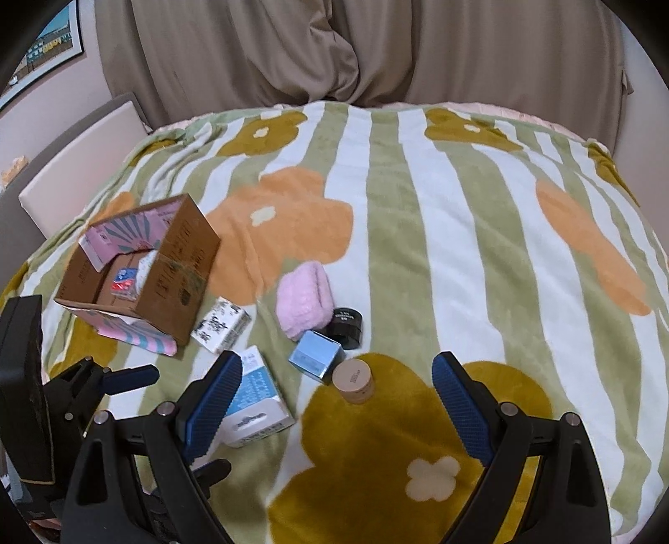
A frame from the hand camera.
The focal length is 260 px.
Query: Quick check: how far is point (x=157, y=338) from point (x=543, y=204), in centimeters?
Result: About 53.9 cm
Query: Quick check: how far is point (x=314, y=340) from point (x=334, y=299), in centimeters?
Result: About 6.6 cm
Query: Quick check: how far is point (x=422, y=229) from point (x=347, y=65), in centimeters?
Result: About 69.4 cm
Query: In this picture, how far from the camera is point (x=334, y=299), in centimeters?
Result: About 28.5 cm
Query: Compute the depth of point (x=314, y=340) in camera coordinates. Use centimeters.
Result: About 23.3 cm
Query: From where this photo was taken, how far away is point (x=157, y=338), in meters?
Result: About 0.263 m
